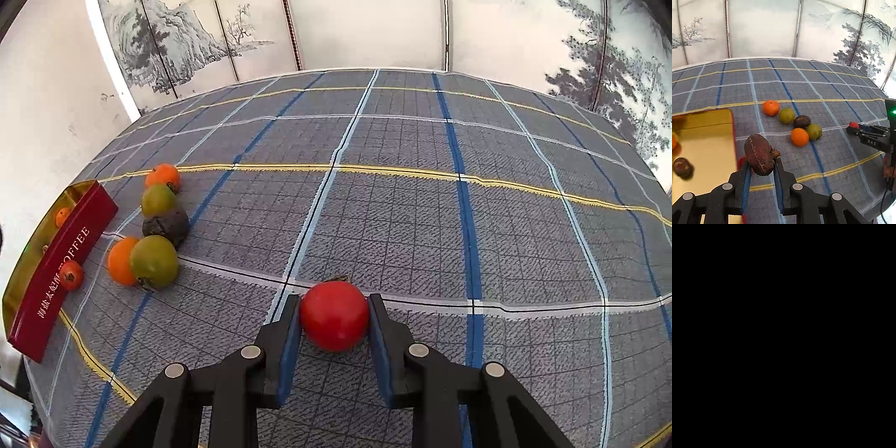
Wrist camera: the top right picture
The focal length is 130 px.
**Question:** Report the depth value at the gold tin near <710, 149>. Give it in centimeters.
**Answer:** 22.2 centimeters

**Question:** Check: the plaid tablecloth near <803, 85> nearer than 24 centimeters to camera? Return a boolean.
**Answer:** false

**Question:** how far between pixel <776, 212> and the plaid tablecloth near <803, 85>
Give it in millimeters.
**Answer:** 384 millimeters

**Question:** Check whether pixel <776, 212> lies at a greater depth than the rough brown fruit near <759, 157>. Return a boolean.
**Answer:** true

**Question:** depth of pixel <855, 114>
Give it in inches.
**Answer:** 15.2 inches

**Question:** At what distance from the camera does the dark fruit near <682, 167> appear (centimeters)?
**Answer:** 16.1 centimeters

